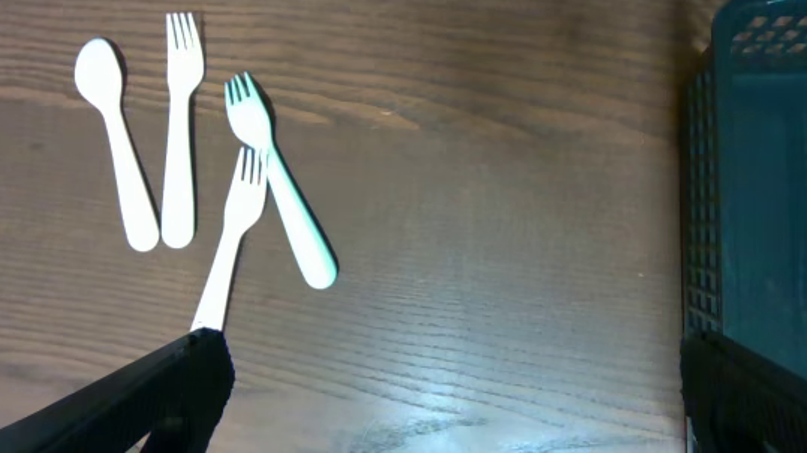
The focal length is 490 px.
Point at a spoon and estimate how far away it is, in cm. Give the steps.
Pixel: (98, 76)
Opposite edges: (90, 41), (139, 250)
Span in pixels = √((139 - 90)² + (250 - 41)²) = 215 px
Real span ≈ 15.8 cm
Distance from the camera = focal length × real span / span in pixels = 490 × 15.8 / 215 = 36.0 cm
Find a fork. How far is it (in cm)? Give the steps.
Pixel: (184, 51)
Opposite edges: (180, 247), (185, 14)
Span in pixels = √((185 - 180)² + (247 - 14)²) = 233 px
Real span ≈ 16.8 cm
Distance from the camera = focal length × real span / span in pixels = 490 × 16.8 / 233 = 35.3 cm
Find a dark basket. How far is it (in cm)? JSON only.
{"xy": [803, 117], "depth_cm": 30.0}
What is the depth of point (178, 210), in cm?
33.6
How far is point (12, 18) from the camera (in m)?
0.364
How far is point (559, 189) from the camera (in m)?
0.314
